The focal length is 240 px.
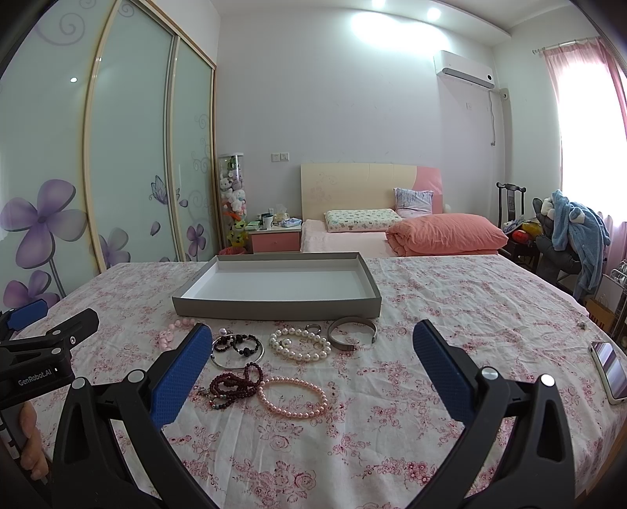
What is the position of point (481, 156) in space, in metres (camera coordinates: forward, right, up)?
(2.212, 2.021, 1.174)

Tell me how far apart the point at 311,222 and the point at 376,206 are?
2.181 ft

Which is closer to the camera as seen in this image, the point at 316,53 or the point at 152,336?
the point at 152,336

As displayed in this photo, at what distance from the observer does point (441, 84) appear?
1953 millimetres

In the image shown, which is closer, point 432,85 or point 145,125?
point 145,125

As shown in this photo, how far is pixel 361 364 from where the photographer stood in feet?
0.822

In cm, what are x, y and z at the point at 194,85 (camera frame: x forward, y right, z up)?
(155.9, -104.9, 149.1)

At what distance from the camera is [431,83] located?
6.414 ft

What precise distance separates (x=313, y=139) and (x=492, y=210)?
2363 millimetres

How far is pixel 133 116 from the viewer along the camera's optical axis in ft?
3.105

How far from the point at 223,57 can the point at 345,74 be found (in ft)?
4.408

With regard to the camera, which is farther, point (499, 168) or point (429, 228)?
point (499, 168)

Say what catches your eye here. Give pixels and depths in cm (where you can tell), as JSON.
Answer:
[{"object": "nightstand", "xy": [274, 239], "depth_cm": 212.6}, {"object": "grey metal cuff", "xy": [352, 331], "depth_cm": 31.4}, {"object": "grey shallow tray", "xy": [274, 307], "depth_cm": 33.2}, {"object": "wardrobe", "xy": [97, 176]}, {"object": "bed", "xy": [392, 230], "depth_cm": 159.3}, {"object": "small ring", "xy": [581, 324]}]

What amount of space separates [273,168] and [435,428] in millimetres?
2399

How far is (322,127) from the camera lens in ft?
7.061

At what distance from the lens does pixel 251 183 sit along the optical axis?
2.313 metres

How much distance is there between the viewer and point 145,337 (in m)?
0.284

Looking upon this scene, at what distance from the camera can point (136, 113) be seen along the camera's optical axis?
96.2 centimetres
